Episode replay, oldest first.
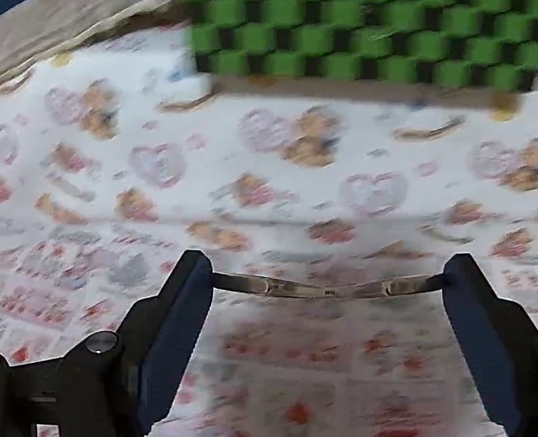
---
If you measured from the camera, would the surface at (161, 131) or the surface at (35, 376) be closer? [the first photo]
Between the surface at (161, 131) and the surface at (35, 376), the one more in the foreground is the surface at (35, 376).
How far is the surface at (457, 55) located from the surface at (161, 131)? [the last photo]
Straight-line distance, the surface at (457, 55) to the surface at (161, 131): 0.169 m.
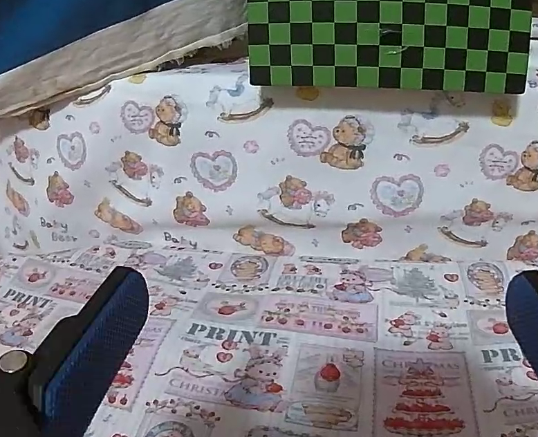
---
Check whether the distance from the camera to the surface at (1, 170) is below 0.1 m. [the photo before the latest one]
No.
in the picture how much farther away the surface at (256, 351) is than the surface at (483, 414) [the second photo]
Along the viewing axis, the surface at (256, 351) lies beyond the surface at (483, 414) by 0.055 m.
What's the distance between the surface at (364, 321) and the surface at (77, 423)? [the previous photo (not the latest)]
The distance of the surface at (364, 321) from the surface at (77, 423) is about 0.208 m.
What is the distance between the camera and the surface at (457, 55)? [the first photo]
The depth of the surface at (457, 55) is 0.169 m.
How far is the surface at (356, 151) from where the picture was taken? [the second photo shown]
Looking through the camera, the surface at (356, 151) is about 0.281 m away.
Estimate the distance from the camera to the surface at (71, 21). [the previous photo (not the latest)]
The surface at (71, 21) lies at roughly 0.222 m from the camera.
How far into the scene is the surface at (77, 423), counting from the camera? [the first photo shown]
From the lens, the surface at (77, 423) is about 0.059 m away.
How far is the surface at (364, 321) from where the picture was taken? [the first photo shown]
From the lens, the surface at (364, 321) is about 0.246 m away.
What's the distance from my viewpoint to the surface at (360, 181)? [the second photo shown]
The range from the camera to the surface at (360, 181) is 0.289 m.
